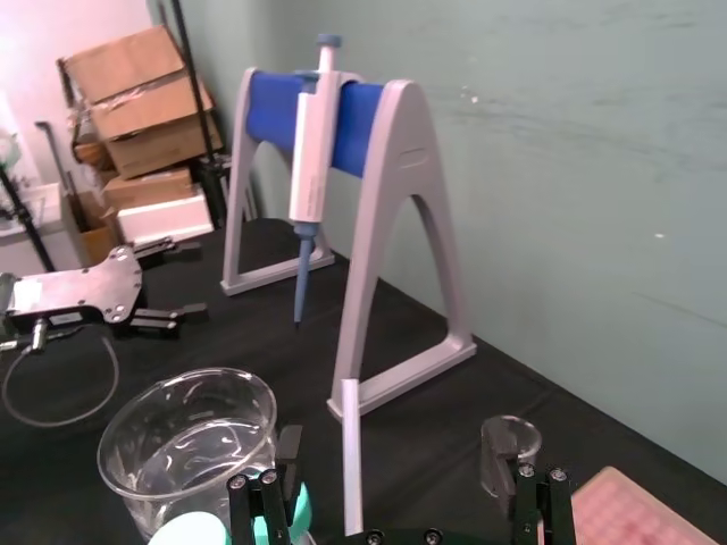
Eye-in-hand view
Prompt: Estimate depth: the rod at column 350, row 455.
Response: 20.7 cm

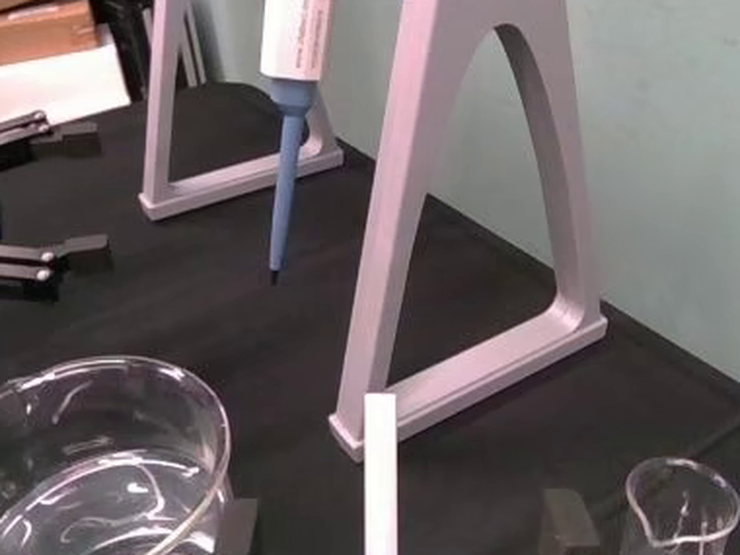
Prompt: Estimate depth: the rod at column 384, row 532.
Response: 17.6 cm

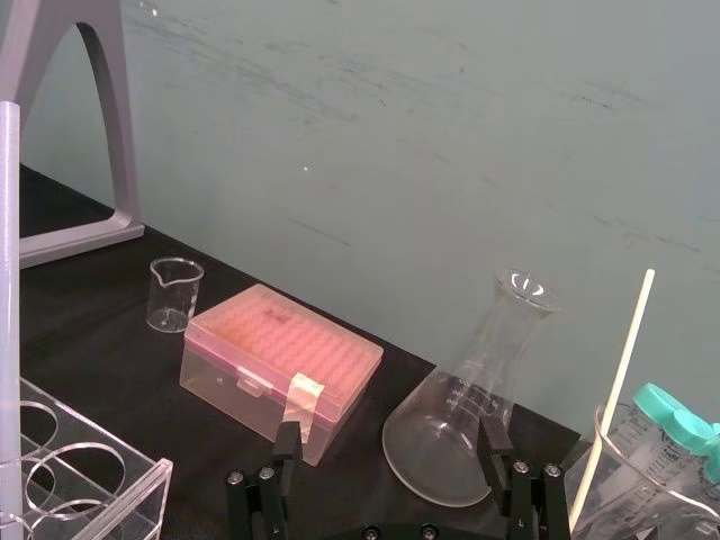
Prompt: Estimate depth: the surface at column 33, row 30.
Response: 29.1 cm

